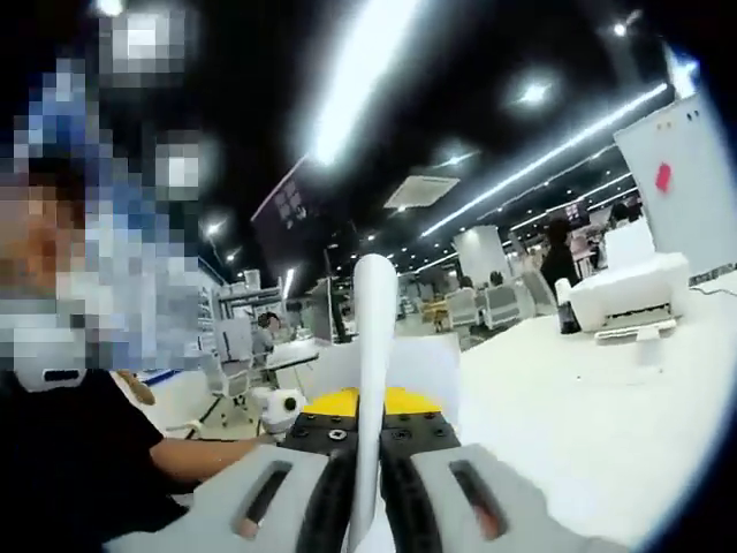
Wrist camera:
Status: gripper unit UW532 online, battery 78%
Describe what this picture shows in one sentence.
A gripper holds a smooth white rod-like object upright in a busy open-plan room with white tables, a printer-like machine, office chairs and several people, one in a black top close by on the left.
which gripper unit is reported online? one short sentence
The gripper unit online is UW532.
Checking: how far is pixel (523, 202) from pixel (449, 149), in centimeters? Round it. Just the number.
320
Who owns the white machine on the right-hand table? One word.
Unknown
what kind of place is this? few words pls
Open-plan office or lab
